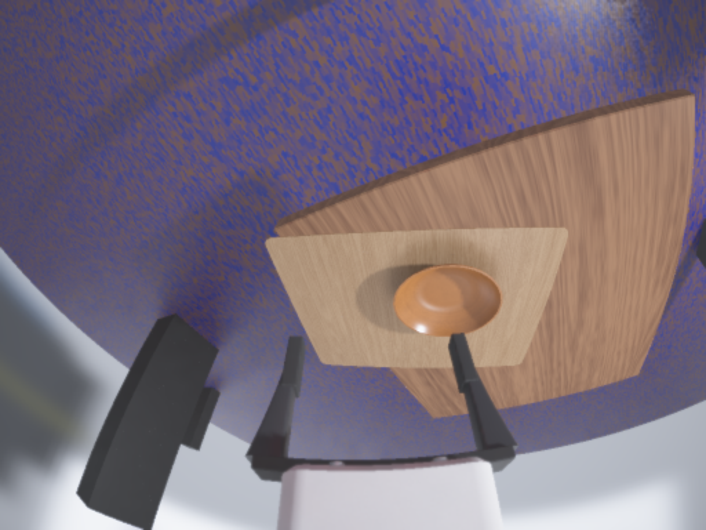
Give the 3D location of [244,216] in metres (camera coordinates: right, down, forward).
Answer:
(-0.498, -0.225, 1.436)

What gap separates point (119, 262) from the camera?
74.32 inches

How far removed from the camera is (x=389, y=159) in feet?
3.756

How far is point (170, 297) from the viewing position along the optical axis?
2045 mm

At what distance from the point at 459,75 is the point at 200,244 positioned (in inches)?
57.49

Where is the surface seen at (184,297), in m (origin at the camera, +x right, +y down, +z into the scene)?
(-1.147, 0.220, 2.007)

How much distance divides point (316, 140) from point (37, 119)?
5.731 feet

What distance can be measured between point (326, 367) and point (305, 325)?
182.0 centimetres

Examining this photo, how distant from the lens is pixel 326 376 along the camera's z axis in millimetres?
2420

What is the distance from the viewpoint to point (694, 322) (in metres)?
1.409

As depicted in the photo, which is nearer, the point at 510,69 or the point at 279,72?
the point at 510,69

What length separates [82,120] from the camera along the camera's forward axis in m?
1.137

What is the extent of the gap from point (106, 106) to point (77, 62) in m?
0.297

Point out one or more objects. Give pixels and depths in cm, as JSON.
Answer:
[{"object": "bowl", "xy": [447, 300], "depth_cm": 50.3}]

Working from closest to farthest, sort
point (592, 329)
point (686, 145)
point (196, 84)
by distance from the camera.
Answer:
point (686, 145)
point (592, 329)
point (196, 84)

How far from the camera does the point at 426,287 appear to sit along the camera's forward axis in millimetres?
491

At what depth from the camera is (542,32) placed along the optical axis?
716 mm

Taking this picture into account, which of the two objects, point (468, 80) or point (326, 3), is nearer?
point (326, 3)
